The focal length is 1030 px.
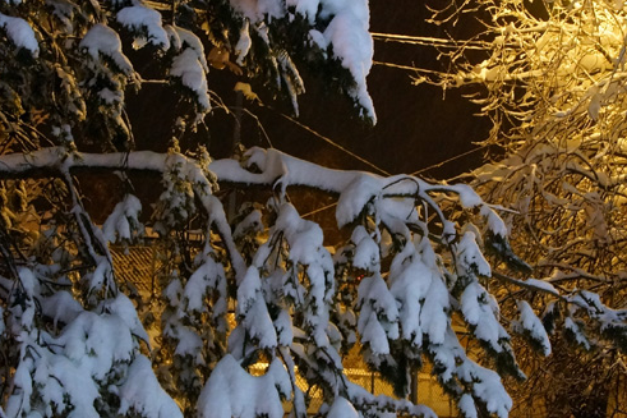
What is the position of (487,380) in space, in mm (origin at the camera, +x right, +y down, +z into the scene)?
(1069, 1054, 6338)

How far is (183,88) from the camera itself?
7.16 meters

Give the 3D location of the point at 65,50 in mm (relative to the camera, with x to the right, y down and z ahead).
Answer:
(-1902, -1215, 7934)

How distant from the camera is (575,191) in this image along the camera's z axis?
12.5m

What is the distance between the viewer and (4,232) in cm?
812

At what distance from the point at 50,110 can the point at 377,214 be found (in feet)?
8.83

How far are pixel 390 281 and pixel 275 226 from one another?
0.82 meters

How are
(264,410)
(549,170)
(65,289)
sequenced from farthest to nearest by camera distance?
(549,170)
(65,289)
(264,410)

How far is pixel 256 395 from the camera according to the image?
19.2ft

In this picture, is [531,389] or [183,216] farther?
[531,389]

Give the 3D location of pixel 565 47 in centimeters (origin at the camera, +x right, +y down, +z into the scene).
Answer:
(324, -207, 1331)

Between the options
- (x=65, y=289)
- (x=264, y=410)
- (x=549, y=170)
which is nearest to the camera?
(x=264, y=410)

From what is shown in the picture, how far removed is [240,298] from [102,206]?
38.3 ft

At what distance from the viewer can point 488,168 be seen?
508 inches

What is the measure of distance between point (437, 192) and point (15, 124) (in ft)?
11.1

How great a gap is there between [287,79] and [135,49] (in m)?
1.06

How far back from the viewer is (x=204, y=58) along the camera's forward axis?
770 centimetres

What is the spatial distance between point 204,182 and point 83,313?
119 centimetres

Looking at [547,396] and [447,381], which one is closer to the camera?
[447,381]

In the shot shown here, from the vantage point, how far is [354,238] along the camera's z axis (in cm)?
643

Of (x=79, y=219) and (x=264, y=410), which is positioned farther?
(x=79, y=219)

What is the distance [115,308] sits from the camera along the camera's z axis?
20.8ft

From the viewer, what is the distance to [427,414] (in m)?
7.23
